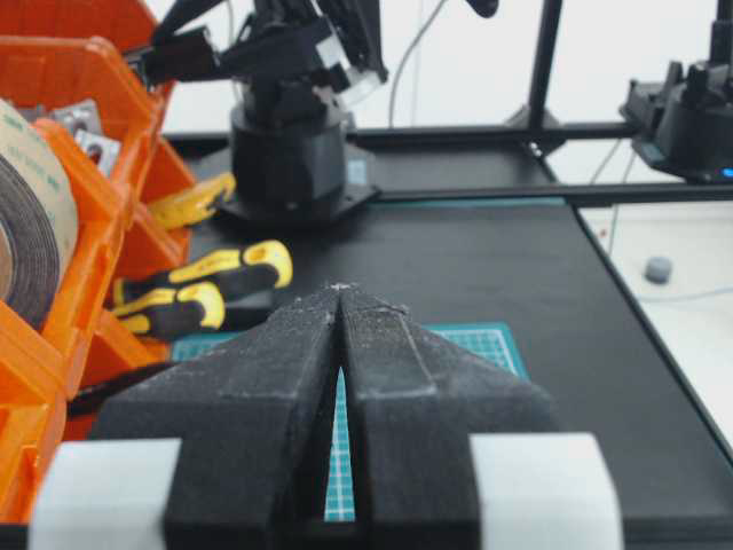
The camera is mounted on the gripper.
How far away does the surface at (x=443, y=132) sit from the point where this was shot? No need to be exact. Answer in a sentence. The distance from the camera to the surface at (x=443, y=132) is 93 centimetres.
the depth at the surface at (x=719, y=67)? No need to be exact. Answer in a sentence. Along the camera's viewing axis, the surface at (x=719, y=67) is 78 centimetres out.
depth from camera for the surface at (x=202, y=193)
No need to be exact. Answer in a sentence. The estimated depth of the surface at (x=202, y=193) from the camera is 47 centimetres.
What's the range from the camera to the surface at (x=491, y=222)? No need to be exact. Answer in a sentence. The estimated depth of the surface at (x=491, y=222) from the camera is 77 centimetres.
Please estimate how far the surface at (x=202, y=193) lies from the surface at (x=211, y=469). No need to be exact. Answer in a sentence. A straight line from the surface at (x=202, y=193) to the surface at (x=211, y=469) would be 42 centimetres long.
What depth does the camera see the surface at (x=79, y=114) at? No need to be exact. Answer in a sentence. In this image, the depth of the surface at (x=79, y=114) is roughly 33 centimetres.
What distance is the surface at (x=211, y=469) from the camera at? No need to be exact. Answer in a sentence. The range from the camera to the surface at (x=211, y=469) is 7 centimetres.
